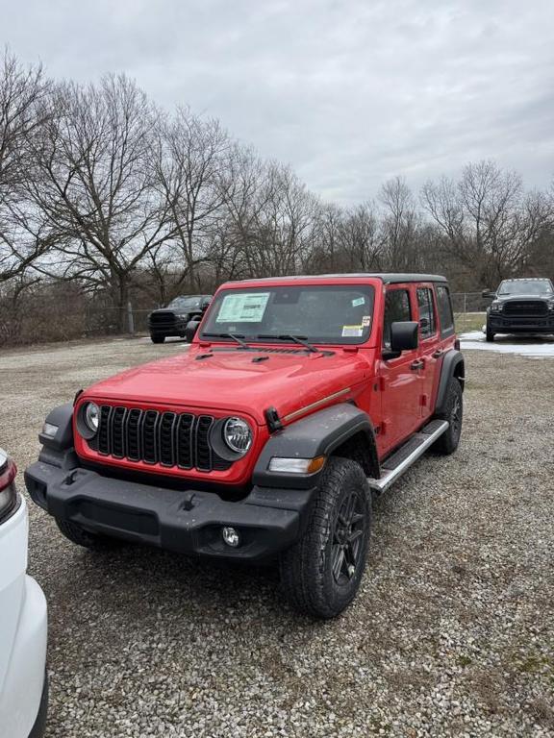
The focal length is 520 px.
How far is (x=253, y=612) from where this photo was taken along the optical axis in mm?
2799

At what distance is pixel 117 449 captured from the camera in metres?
2.79

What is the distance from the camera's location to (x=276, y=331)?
3879 millimetres

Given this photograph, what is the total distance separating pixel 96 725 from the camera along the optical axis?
2113mm

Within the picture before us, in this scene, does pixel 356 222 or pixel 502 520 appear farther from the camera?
pixel 356 222

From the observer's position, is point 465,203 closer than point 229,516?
No

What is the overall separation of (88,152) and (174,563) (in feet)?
85.1

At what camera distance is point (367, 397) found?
3418 millimetres

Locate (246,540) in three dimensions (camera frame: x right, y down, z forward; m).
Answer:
(-0.14, 0.77, 2.33)

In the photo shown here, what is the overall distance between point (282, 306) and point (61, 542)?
233 cm

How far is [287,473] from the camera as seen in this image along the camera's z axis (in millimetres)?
2395

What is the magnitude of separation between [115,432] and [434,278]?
3644mm

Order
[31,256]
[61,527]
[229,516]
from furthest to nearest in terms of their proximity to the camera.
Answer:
[31,256], [61,527], [229,516]

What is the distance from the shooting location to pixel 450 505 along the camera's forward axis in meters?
4.14

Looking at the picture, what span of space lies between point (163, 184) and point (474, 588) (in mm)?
28218

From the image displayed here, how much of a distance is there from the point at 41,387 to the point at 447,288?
26.8 ft

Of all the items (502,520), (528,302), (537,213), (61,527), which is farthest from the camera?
(537,213)

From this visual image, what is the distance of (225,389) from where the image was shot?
8.96ft

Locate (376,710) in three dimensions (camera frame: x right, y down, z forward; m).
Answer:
(0.41, 1.41, 2.15)

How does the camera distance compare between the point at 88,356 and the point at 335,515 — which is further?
the point at 88,356

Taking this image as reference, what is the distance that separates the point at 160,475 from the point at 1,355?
18095 millimetres

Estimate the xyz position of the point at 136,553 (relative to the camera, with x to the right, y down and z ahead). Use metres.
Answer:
(-0.93, 1.22, 3.46)

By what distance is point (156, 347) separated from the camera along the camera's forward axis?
61.3ft
